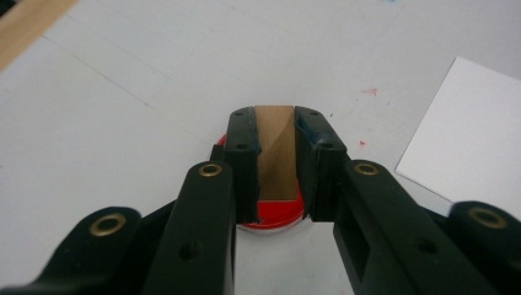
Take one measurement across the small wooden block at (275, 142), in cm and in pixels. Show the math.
True size ≈ 3.7 cm
Edges: (274, 106), (278, 200)
Size in pixels = √((278 − 274)² + (200 − 106)²) = 94 px
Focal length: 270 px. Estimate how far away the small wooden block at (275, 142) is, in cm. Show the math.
Distance = focal length × true size ÷ size in pixels = 270 × 3.7 ÷ 94 = 10.6 cm
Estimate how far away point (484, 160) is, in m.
0.175
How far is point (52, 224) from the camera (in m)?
0.196
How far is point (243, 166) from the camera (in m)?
0.083
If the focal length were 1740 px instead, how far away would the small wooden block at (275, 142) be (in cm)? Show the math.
Distance = focal length × true size ÷ size in pixels = 1740 × 3.7 ÷ 94 = 68.5 cm
